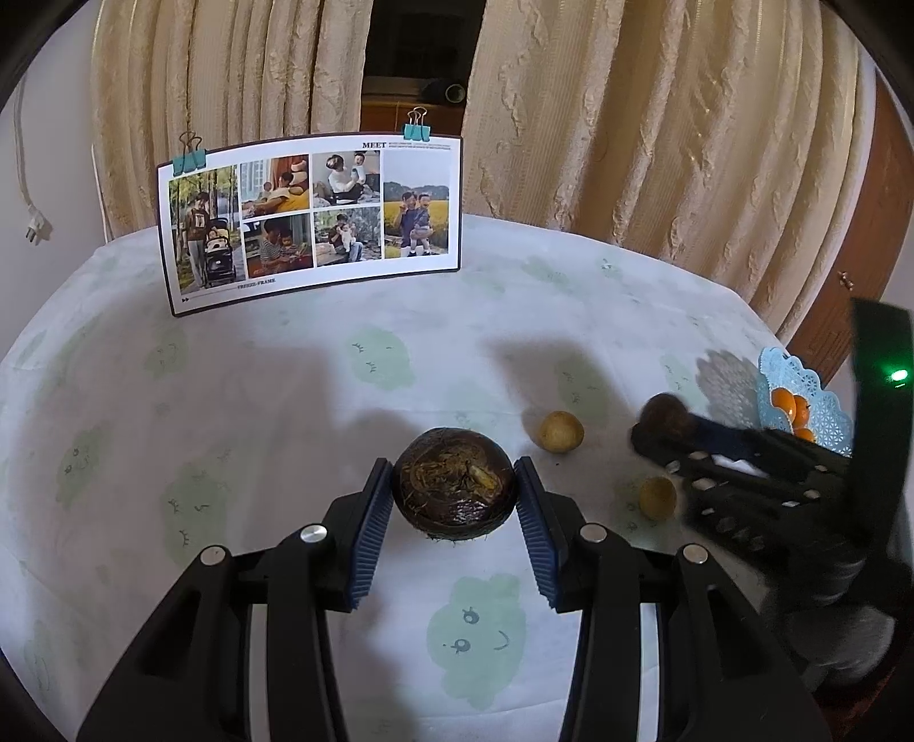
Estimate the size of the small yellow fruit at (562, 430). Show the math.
True span: about 2.6 cm
Edges: (549, 451), (573, 415)
Span in pixels = sqrt((573 - 549)^2 + (451 - 415)^2) = 43 px
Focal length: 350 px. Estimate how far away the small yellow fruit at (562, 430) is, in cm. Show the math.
Depth = focal length * true span / span in pixels = 350 * 2.6 / 43 = 21.2 cm
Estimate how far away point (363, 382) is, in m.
0.23
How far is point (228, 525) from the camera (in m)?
0.14
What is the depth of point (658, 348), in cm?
31.7
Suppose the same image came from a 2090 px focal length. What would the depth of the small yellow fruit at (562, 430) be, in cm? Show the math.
Depth = focal length * true span / span in pixels = 2090 * 2.6 / 43 = 126.4 cm
